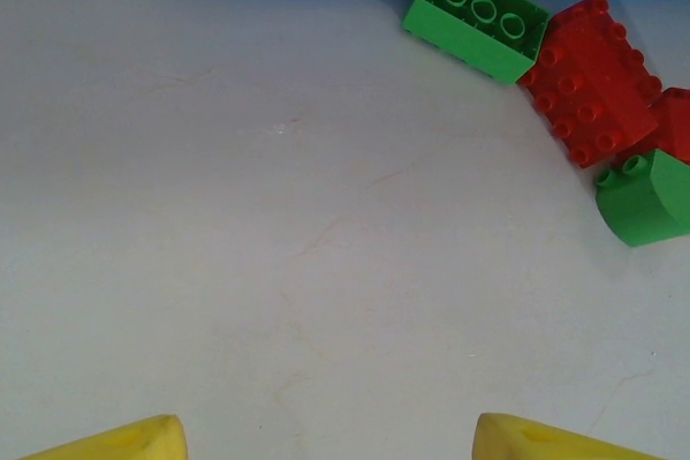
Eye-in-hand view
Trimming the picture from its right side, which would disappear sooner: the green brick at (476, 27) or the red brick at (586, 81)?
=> the red brick
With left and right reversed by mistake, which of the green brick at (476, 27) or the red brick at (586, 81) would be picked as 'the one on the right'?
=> the green brick
